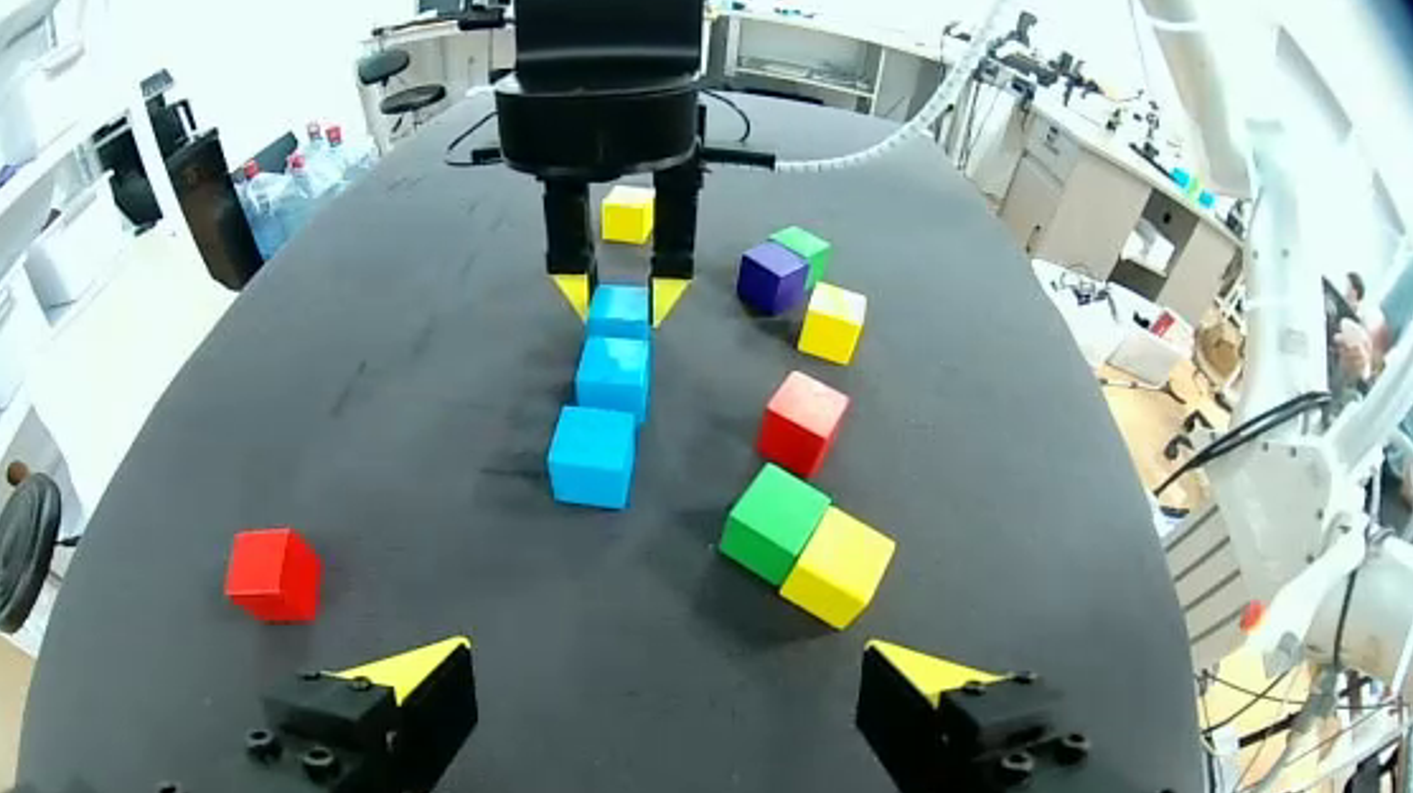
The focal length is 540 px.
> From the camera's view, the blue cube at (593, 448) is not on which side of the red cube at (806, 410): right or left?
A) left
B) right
B
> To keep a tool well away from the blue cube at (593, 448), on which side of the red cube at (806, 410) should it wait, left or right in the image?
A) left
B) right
B
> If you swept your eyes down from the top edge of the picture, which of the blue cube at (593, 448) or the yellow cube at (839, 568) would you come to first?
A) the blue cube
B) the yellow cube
A
